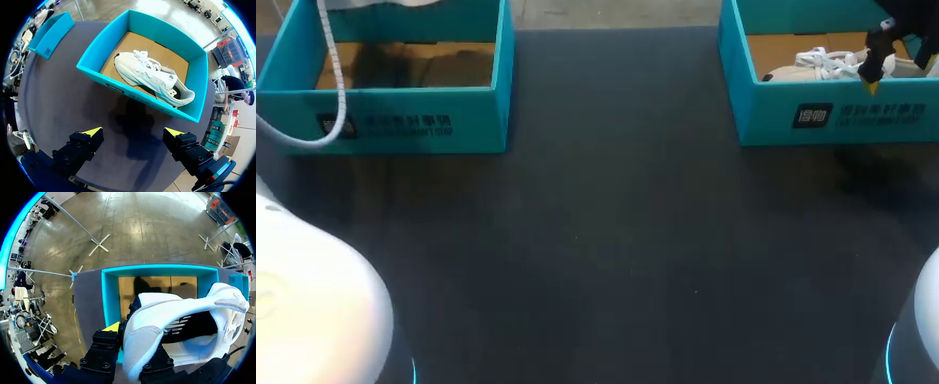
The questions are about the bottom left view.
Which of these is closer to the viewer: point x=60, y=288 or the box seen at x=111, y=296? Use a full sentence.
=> Of point x=60, y=288 and the box seen at x=111, y=296, the lower depth value goes to the box seen at x=111, y=296.
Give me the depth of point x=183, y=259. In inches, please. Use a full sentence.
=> Relative to the camera, point x=183, y=259 sits at a depth of 39.5 inches.
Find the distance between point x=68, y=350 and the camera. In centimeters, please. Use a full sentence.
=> The camera sees point x=68, y=350 at a depth of 135.9 centimeters.
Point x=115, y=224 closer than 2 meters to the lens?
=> Yes.
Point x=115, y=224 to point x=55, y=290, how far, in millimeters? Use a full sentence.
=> A string stretched from point x=115, y=224 to point x=55, y=290 would measure 1783 millimeters.
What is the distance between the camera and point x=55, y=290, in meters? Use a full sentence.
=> In camera coordinates, point x=55, y=290 has a depth of 1.332 meters.
